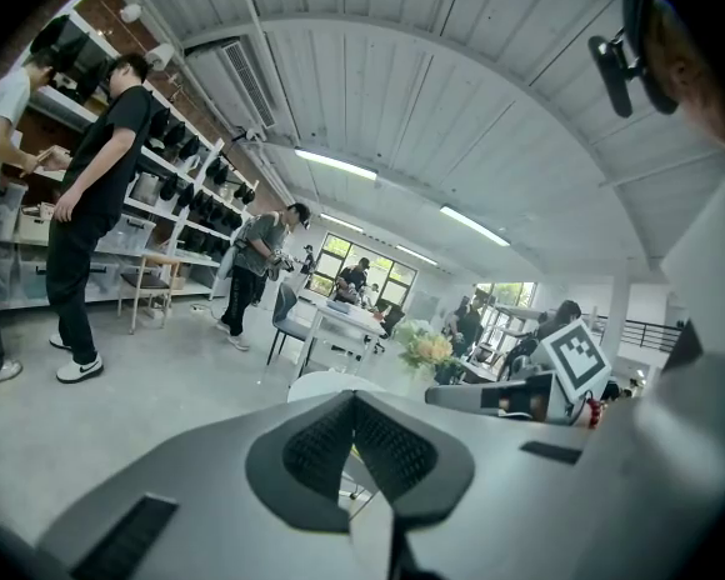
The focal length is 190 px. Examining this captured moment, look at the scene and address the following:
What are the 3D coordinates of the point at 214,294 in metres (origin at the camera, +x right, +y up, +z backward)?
(-2.345, -0.058, -2.480)

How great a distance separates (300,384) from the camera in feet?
1.766

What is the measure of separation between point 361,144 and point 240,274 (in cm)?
232.0

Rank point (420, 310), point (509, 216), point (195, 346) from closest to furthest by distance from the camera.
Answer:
point (195, 346), point (509, 216), point (420, 310)

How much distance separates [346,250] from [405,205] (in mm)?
1792

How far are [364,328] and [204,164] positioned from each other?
2.345m

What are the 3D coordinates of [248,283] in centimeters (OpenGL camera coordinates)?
(-119.3, 7.8, -176.3)

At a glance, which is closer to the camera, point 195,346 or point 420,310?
point 195,346

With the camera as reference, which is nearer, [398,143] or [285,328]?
[285,328]

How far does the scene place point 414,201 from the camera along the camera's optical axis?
3186 mm

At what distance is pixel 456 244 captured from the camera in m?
4.053

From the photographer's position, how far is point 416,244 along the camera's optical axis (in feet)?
14.573

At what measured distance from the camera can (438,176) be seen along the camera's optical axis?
2.347 metres

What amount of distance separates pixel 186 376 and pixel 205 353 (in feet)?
1.289

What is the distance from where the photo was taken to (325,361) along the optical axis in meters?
2.319

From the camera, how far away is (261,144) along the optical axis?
91.01 inches

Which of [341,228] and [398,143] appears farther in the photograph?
[341,228]

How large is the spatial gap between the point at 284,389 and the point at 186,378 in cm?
79.1

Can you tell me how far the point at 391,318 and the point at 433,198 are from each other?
2.390 m

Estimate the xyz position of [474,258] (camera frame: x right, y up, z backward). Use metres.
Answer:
(2.753, 0.788, -4.282)

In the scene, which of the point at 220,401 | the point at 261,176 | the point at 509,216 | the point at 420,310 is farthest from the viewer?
the point at 420,310

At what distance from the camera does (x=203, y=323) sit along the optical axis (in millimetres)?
1696

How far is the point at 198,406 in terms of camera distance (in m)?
0.783
